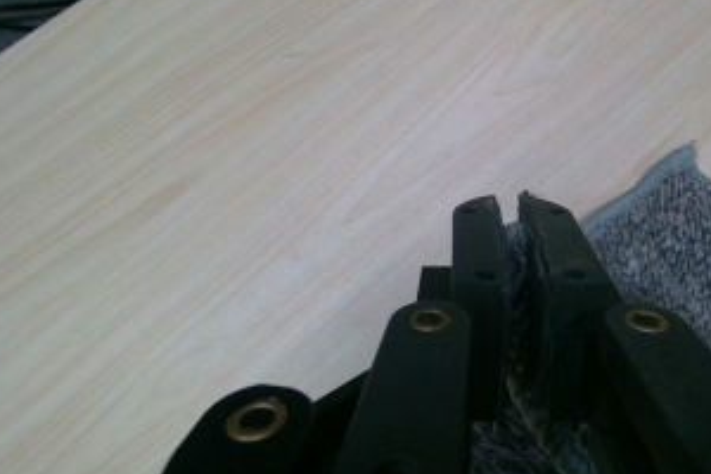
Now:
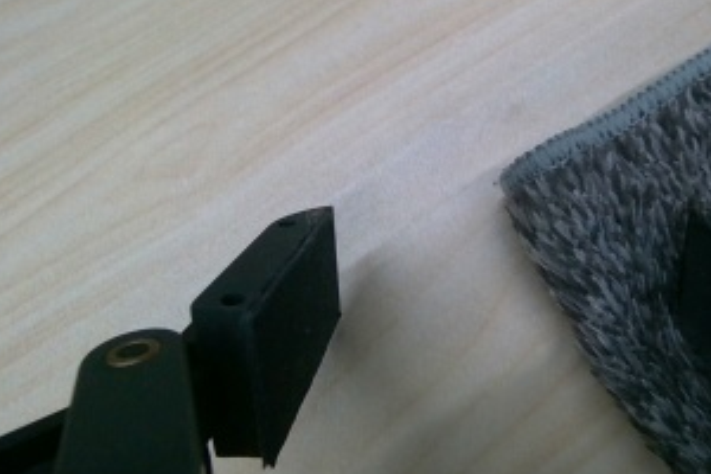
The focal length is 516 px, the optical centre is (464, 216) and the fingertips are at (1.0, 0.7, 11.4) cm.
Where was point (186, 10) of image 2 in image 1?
[175, 258]
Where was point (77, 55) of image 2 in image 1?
[100, 304]
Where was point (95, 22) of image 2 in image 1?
[111, 275]
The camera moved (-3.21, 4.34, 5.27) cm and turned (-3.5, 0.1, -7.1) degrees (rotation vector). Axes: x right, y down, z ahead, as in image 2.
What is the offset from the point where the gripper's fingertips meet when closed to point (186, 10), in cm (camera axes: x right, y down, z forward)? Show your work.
Same point in image 1: (175, 258)
Lens distortion: small
Without the rotation = (175, 258) rotated by (3.5, -0.1, 7.1) degrees = (173, 190)
Shift in y = 190 − 10 = 180 px
Pixels from centre = 190 − 216 = -26 px
Depth = (focal length × move down − pixels from centre × move ahead) ÷ shift = (516 × 4.34 − (-26) × 5.27) ÷ 180 = (2239.44 − (-137.02)) ÷ 180 = 2376.46 ÷ 180 = 13.2 cm
Right of the camera = (x − centre x) × depth ÷ focal length = (186 − 464) × 13.2 ÷ 516 = -7.1 cm
Down from the camera = (y − centre y) × depth ÷ focal length = (10 − 216) × 13.2 ÷ 516 = -5.3 cm
From the fingertips = (right, down, depth) − fingertips = (-7.1, -5.3, 13.2) − (1.0, 0.7, 11.4) = (-8.1, -6.0, 1.8) cm
Between the fingers? no
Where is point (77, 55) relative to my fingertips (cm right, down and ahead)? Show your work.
Same point in image 1: (100, 304)
Lens distortion: small
Without the rotation = (100, 304) rotated by (3.5, -0.1, 7.1) degrees = (95, 227)
Shift in y = 227 − 55 = 172 px
Pixels from centre = 227 − 216 = 11 px
Depth = (focal length × move down − pixels from centre × move ahead) ÷ shift = (516 × 4.34 − 11 × 5.27) ÷ 172 = (2239.44 − 57.97) ÷ 172 = 2181.47 ÷ 172 = 12.7 cm
Right of the camera ≈ -9.7 cm
Down from the camera ≈ -4.0 cm
From the fingertips = (right, down, depth) − fingertips = (-9.7, -4.0, 12.7) − (1.0, 0.7, 11.4) = (-10.7, -4.7, 1.3) cm
Between the fingers? no
